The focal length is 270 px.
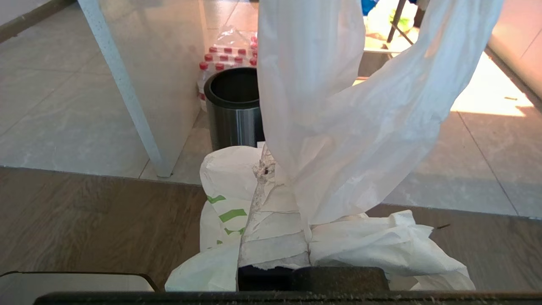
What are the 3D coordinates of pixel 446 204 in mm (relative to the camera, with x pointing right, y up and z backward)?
(570, -164, -890)

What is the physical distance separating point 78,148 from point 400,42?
1750 millimetres

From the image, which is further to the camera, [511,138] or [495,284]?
[511,138]

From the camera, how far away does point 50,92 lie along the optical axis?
1246 mm

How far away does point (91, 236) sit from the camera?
777 millimetres

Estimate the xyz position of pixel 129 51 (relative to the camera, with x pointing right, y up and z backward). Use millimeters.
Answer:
(-333, 241, -646)

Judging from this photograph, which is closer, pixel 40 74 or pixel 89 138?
pixel 89 138

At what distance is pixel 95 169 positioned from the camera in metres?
0.943

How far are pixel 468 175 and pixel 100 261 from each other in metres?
1.209

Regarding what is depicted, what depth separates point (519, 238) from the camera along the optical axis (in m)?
0.822

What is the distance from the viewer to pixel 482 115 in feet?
4.014

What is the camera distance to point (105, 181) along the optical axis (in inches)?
35.81

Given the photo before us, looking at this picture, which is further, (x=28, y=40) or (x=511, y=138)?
(x=28, y=40)

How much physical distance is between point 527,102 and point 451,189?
2.658 feet

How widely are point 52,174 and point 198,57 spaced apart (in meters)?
0.654

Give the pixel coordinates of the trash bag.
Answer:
(347, 127)

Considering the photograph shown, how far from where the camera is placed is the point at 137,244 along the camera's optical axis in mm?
765

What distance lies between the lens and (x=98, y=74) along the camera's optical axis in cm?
135.8
